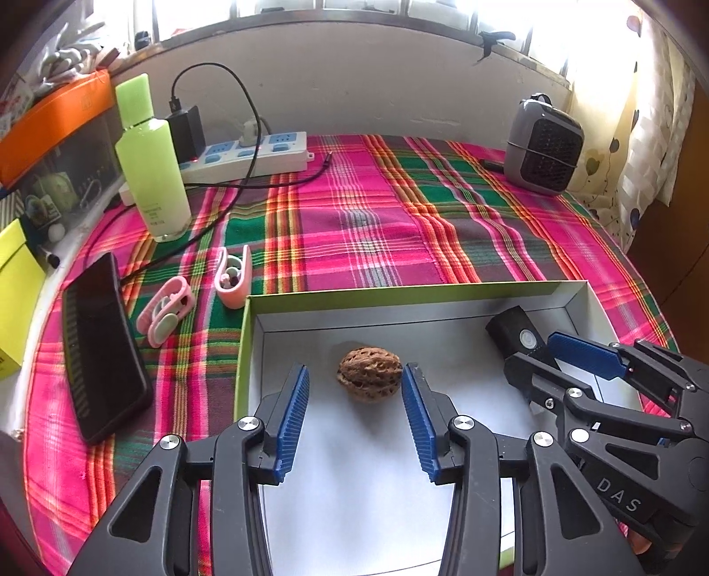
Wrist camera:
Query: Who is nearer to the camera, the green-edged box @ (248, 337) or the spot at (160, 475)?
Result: the spot at (160, 475)
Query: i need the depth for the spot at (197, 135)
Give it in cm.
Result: 25.2 cm
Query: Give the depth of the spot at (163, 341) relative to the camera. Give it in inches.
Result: 5.6 in
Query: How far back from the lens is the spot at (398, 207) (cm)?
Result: 24.8 cm
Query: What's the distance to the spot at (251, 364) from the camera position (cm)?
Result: 12.3 cm
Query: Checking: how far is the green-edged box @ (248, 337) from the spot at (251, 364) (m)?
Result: 0.013 m
